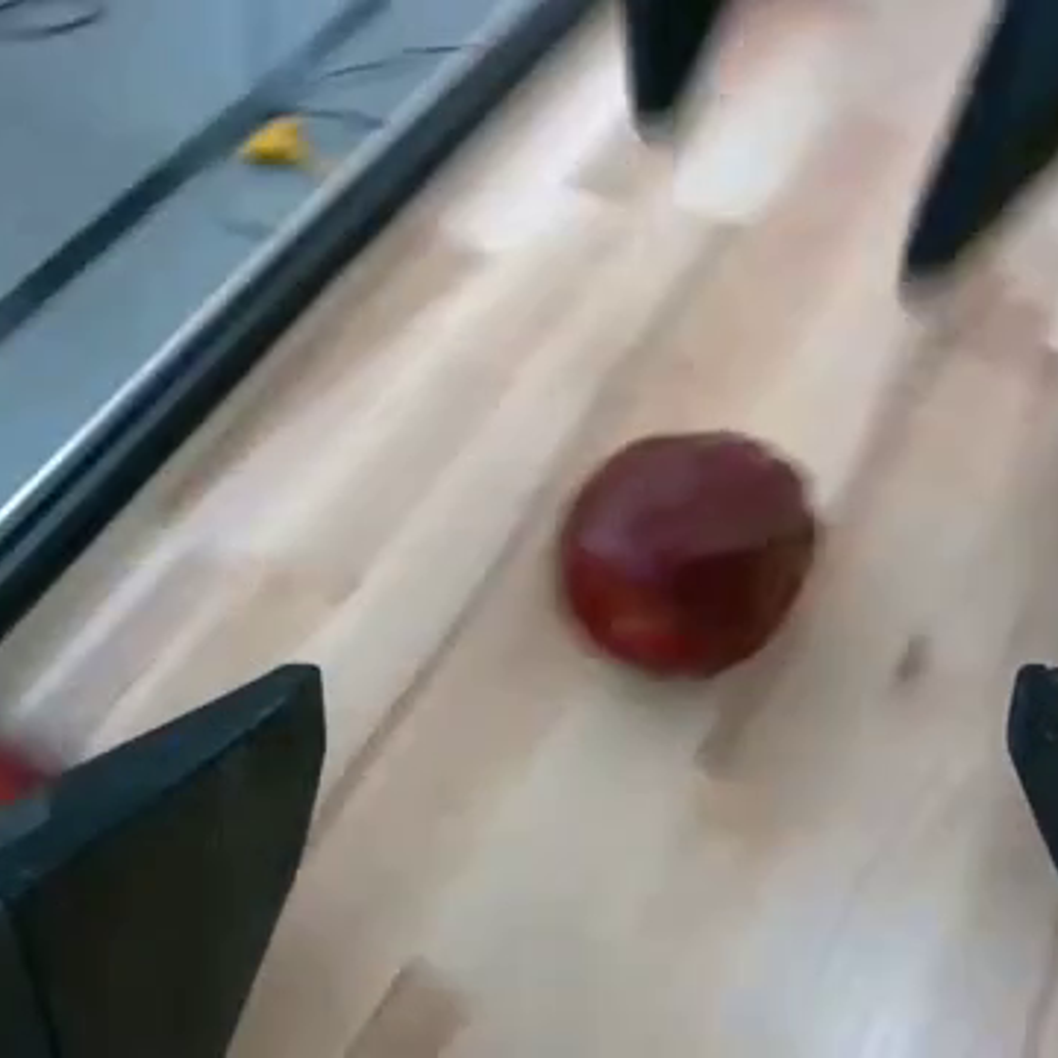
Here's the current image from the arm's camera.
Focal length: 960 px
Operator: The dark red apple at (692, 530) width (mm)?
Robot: 74 mm
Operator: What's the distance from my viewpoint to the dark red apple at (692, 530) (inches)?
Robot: 11.0 in
